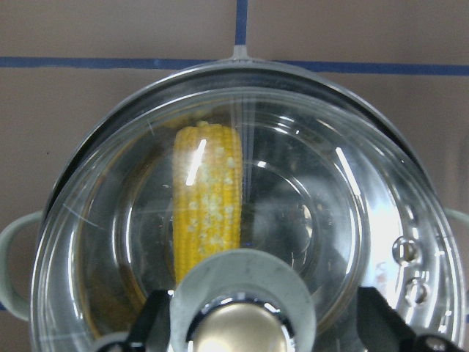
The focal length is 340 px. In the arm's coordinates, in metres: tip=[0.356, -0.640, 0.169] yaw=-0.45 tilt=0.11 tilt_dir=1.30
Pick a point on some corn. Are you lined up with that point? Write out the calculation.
Corn: pixel (207, 158)
Spot straight below the gripper: (261, 301)
Gap right in the image ≈ -0.032 m
Gap up in the image ≈ 0.072 m
Image right, in the arm's axes = (cos(yaw), sin(yaw)) = (cos(-0.45), sin(-0.45)) = (0.900, -0.435)
Image up, in the arm's axes = (-sin(yaw), cos(yaw)) = (0.435, 0.900)
Move = gap right * image right + gap up * image up = -0.032 * (0.900, -0.435) + 0.072 * (0.435, 0.900) = (0.003, 0.079) m
Target = tip + move = (0.356, -0.640) + (0.003, 0.079) = (0.359, -0.561) m
Length of the move = sqrt(0.003^2 + 0.079^2) = 0.079 m
Lined up (within 0.02 m)? 0.079 >= 0.02, so no
